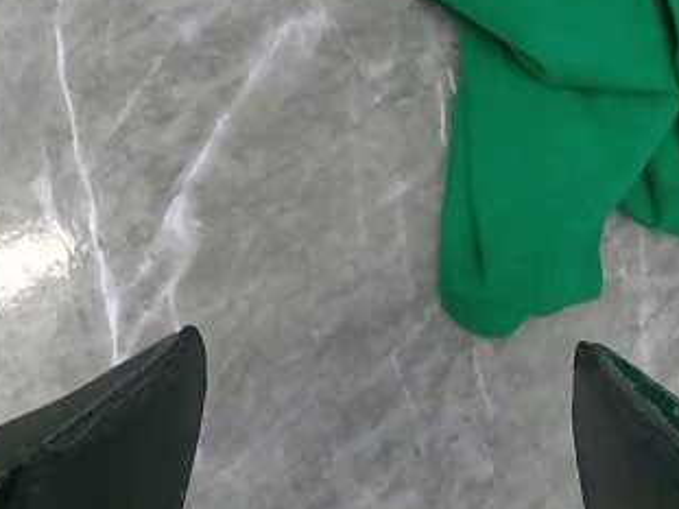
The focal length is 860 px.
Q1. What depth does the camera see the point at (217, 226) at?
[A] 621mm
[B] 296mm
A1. [B]

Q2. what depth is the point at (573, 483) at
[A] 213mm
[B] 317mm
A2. [B]

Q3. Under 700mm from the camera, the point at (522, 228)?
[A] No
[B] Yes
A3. [B]

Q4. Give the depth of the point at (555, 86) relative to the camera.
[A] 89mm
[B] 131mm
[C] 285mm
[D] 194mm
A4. [C]

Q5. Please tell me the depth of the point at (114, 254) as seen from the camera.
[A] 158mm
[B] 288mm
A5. [B]

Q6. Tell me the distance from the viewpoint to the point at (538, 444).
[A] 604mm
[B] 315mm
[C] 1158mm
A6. [B]

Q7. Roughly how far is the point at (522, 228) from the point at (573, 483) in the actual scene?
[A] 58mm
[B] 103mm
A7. [B]

